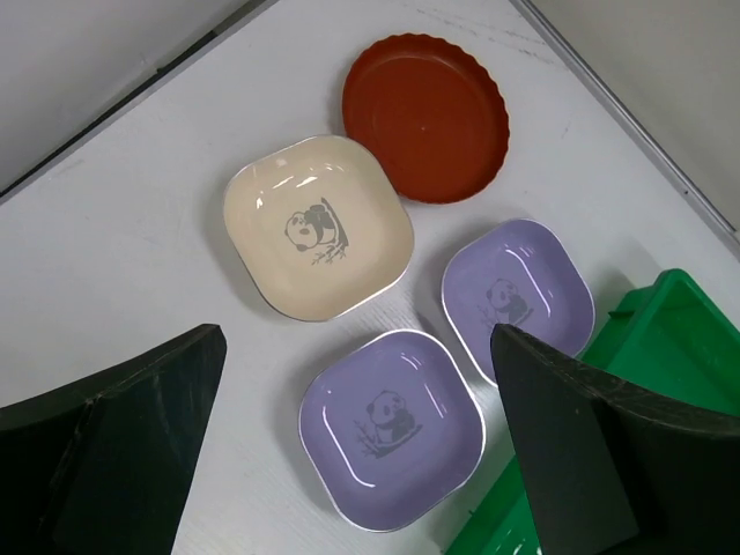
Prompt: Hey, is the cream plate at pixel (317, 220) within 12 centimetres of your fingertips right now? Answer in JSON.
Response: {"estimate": false}

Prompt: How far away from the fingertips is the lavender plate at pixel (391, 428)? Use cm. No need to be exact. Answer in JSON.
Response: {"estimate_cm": 27}

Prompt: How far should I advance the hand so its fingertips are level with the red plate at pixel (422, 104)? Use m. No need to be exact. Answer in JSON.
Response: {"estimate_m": 0.34}

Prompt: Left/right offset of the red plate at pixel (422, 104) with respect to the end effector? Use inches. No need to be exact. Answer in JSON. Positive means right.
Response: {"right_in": 2}

